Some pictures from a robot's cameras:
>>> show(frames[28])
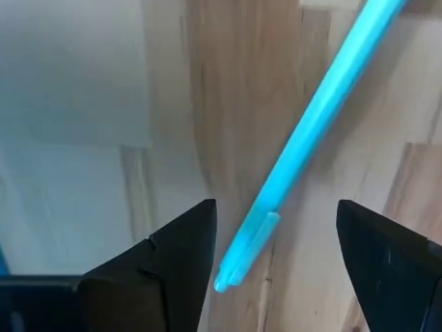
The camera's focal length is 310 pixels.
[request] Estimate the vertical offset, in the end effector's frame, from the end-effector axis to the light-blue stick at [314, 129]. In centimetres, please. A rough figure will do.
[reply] That's 3 cm up, gripper frame.
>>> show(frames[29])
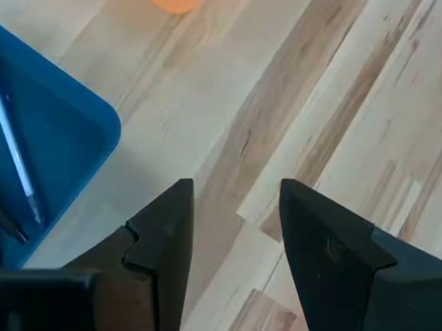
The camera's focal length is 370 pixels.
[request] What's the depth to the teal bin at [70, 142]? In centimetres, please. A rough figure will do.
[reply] 27 cm or so.
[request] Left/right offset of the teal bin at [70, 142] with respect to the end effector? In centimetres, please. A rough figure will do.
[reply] Something like 11 cm to the left.
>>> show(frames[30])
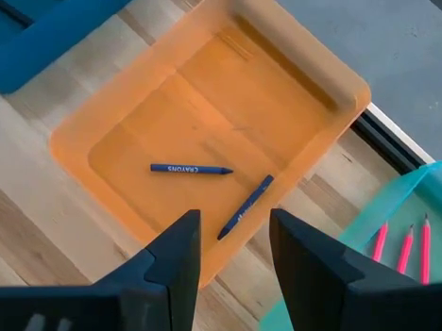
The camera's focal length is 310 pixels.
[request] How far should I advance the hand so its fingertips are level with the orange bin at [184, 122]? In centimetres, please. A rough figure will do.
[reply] 24 cm more.
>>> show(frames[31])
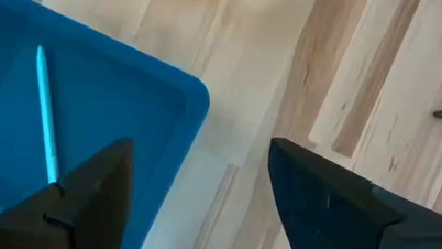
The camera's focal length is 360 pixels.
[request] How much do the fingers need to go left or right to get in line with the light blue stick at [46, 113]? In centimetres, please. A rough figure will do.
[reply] Around 12 cm to the left.
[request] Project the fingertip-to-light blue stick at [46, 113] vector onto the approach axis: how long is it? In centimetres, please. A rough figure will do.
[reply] 19 cm from the fingertips.
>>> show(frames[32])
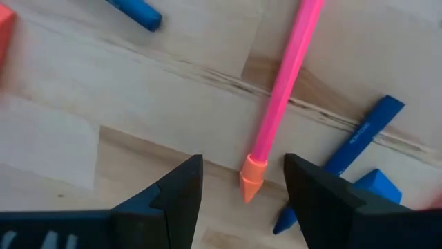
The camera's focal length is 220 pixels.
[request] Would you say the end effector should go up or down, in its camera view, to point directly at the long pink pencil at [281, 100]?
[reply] Nudge it up.
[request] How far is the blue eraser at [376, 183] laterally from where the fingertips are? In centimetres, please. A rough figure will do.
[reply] My estimate is 6 cm to the right.
